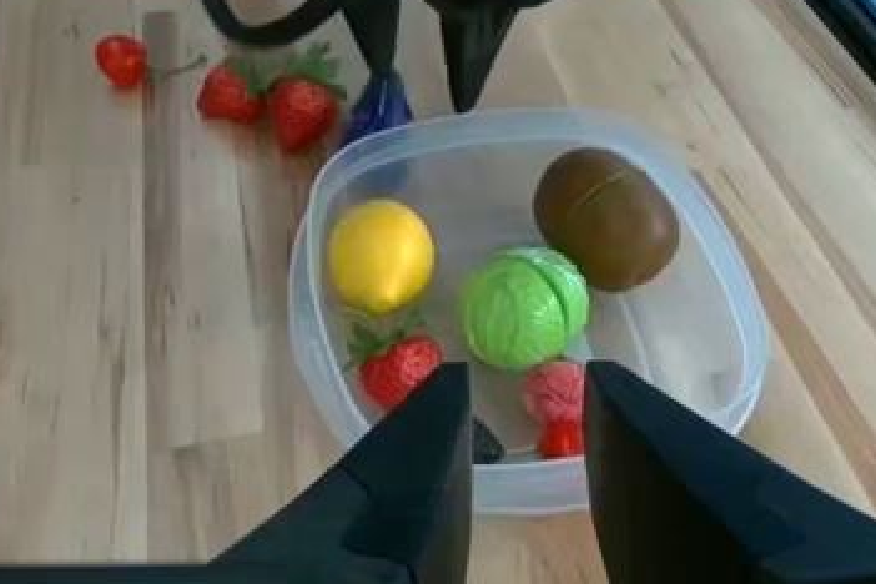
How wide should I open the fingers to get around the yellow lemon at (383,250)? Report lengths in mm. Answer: Around 41mm
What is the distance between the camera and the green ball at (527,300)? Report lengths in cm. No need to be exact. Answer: Around 31cm
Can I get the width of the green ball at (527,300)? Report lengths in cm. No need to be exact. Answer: Around 5cm
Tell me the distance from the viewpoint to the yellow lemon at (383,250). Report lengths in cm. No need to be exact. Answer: Around 31cm
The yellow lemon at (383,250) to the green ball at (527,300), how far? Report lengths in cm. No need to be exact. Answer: Around 6cm
